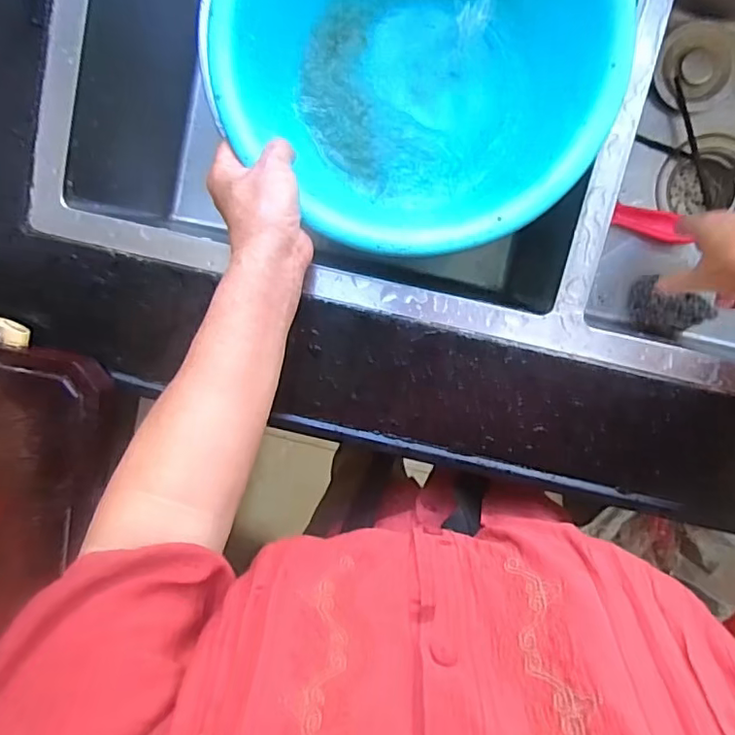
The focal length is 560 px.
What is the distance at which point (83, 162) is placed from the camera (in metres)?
0.46

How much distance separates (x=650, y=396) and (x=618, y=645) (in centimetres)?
24.1

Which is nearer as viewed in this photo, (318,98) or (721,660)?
(721,660)

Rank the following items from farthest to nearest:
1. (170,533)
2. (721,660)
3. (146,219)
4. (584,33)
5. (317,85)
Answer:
1. (146,219)
2. (317,85)
3. (584,33)
4. (170,533)
5. (721,660)

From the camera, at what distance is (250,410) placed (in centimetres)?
37.9

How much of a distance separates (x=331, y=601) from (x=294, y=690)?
0.05m

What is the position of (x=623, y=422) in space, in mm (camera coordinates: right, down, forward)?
(203, 42, 442)

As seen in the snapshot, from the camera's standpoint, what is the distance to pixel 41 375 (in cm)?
42.8

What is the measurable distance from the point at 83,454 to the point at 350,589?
266 millimetres

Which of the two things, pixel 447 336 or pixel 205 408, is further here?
pixel 447 336

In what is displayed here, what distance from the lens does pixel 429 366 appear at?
0.45 metres

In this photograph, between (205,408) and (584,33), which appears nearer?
(205,408)

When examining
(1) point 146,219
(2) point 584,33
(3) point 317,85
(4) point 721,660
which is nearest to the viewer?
(4) point 721,660

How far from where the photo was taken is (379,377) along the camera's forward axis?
1.475 ft

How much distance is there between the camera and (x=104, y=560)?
316 millimetres

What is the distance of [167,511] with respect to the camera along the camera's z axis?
34.4 cm

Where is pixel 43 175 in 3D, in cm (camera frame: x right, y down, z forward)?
(-24.9, -14.9, 42.9)

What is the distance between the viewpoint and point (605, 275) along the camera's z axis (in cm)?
59.6

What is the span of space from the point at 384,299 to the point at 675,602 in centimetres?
26.6

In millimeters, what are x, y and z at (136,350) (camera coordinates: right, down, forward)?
(-190, -15, 466)

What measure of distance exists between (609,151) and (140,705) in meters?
0.44

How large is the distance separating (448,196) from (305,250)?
0.16 meters

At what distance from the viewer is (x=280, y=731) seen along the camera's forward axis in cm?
23.5
